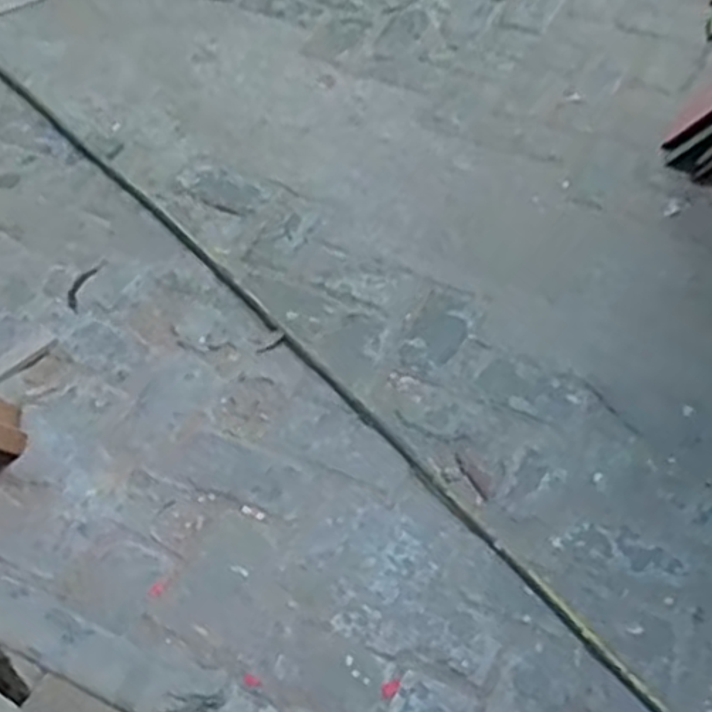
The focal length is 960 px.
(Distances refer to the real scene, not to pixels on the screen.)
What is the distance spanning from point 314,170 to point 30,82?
629 mm

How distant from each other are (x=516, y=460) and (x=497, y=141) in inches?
30.88

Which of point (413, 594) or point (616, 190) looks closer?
point (413, 594)

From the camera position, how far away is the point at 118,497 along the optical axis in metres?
1.285

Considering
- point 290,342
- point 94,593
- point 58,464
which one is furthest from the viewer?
point 290,342

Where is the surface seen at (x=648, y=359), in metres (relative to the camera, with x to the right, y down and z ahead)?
(0.459, 0.009, 1.519)

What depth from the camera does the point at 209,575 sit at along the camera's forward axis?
1.204 meters

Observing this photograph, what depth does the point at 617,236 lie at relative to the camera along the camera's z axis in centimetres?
175.2

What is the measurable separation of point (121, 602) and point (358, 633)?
0.980 ft

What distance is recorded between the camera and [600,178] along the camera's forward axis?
184.0 cm

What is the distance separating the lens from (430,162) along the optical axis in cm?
185.2

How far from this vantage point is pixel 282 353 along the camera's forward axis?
1.486 metres

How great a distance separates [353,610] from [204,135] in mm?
1042

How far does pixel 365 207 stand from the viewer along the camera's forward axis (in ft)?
5.748

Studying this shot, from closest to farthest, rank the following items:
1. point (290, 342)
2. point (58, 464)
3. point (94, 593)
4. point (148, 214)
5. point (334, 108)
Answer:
point (94, 593) → point (58, 464) → point (290, 342) → point (148, 214) → point (334, 108)

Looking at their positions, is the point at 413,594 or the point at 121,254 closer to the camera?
the point at 413,594

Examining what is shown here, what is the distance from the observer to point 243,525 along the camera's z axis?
126.2 centimetres

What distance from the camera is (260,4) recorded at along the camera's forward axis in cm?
223.9

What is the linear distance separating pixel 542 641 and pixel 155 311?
31.09 inches

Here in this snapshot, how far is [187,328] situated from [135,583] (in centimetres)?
46.3

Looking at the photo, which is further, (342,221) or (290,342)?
(342,221)

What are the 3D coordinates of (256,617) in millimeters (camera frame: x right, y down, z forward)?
(-125, 328, 1167)

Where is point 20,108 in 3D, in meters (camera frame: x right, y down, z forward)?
(-0.651, -0.473, 1.913)
